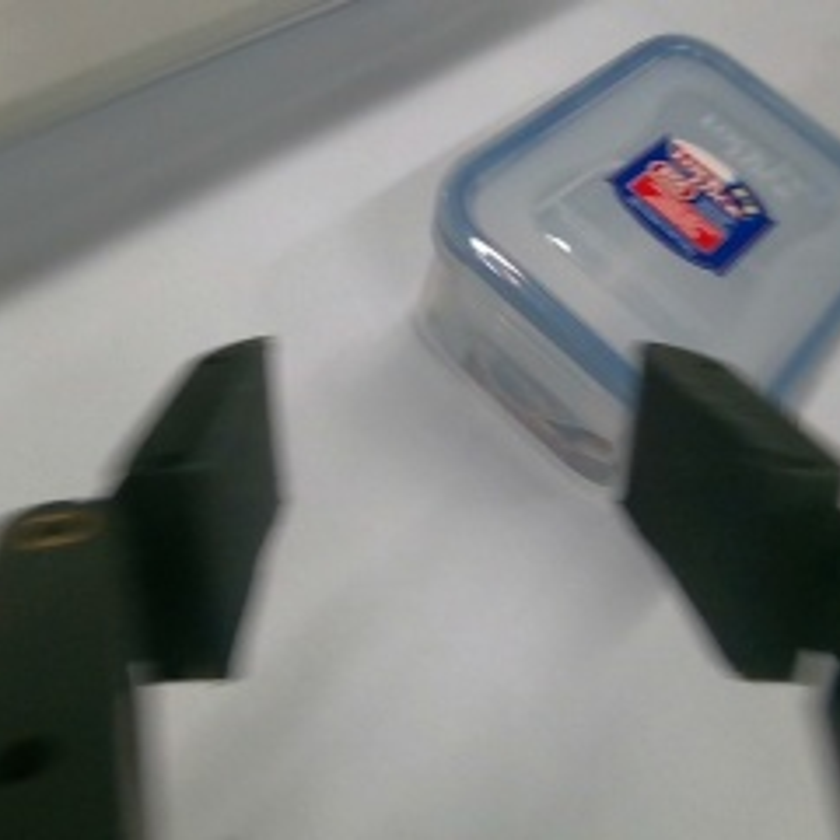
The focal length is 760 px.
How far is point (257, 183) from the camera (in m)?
0.226
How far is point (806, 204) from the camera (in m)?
0.200
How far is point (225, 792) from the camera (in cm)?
15.2
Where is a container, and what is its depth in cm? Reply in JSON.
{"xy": [666, 239], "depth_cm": 18.0}
